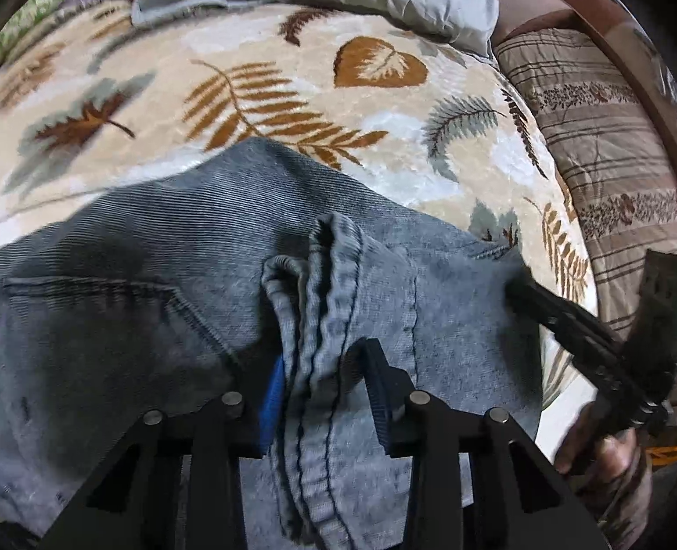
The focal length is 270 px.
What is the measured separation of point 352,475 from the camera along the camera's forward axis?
11.2 cm

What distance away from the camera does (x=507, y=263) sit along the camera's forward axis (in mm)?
172

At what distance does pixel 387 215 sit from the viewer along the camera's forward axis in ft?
0.474

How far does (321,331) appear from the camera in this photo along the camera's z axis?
0.112 metres

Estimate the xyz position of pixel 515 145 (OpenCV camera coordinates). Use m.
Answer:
(0.258, -0.186, 0.297)

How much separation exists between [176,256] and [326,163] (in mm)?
113

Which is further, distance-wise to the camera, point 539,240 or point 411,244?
point 539,240

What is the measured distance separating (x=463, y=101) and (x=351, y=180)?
11.20 inches

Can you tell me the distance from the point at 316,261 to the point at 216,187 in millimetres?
63

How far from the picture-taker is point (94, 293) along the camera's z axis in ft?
0.264

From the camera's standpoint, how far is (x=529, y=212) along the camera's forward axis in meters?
0.253

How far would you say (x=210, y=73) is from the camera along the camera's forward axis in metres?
0.169

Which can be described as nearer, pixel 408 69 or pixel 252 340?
pixel 252 340

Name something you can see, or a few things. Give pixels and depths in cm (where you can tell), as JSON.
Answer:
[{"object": "striped brown pillow", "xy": [600, 135]}, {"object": "cream leaf-patterned blanket", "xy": [267, 91], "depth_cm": 18.3}]

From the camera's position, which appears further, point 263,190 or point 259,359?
point 263,190

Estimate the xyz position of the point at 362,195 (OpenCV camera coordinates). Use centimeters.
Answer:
(1.3, -4.2, 13.8)

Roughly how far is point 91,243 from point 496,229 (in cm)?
29.8

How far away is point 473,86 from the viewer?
0.309 meters
